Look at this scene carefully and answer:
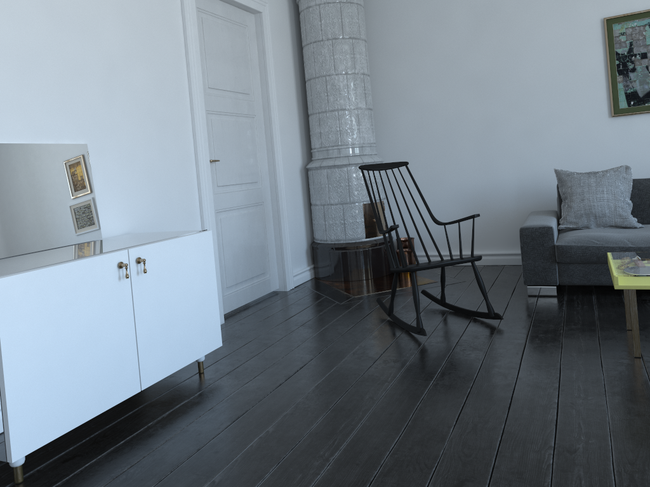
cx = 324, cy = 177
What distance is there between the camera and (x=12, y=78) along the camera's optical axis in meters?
2.57

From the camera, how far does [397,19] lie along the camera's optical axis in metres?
5.30

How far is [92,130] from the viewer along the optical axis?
2972 mm

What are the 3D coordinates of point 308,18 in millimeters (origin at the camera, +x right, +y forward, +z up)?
(-151, 5022, 1429)

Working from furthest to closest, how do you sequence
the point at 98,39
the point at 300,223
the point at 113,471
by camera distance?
the point at 300,223 > the point at 98,39 > the point at 113,471

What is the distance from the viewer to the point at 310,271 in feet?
16.9

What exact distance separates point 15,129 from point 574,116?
4140mm

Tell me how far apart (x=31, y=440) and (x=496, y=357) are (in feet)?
6.65

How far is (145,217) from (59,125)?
75 cm

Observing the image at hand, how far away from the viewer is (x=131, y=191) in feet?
10.5

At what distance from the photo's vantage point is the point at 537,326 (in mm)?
3176

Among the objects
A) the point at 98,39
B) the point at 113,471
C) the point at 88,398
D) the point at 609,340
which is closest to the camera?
the point at 113,471

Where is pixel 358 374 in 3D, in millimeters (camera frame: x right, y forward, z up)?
(160, 2687, -951)

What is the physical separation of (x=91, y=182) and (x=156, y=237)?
12.5 ft

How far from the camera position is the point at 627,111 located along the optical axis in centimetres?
454

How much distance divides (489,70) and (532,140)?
0.73m

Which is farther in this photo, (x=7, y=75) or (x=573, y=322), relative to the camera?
(x=573, y=322)

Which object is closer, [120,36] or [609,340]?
[609,340]

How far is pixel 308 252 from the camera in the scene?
518 centimetres

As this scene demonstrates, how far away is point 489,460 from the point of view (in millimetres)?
1830

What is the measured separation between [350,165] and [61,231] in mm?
2679

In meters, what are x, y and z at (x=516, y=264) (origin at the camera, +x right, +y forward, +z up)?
(1.69, 4.94, -0.78)

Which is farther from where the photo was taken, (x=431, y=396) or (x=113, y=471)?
(x=431, y=396)
